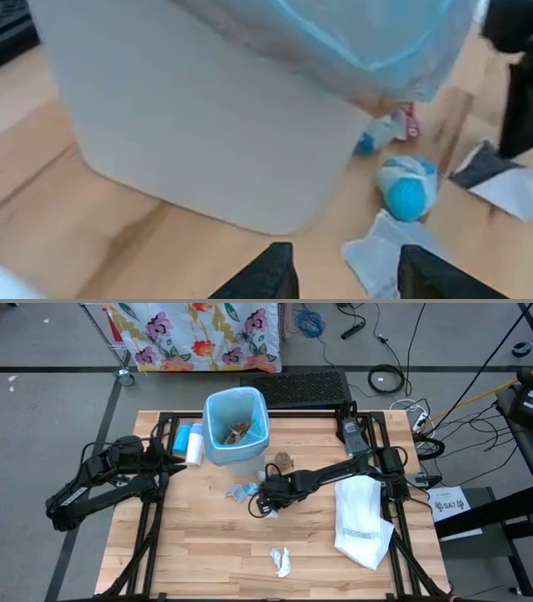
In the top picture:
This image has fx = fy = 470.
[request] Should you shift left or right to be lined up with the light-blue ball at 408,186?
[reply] Right
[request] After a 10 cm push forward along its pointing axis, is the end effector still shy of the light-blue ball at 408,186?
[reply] Yep
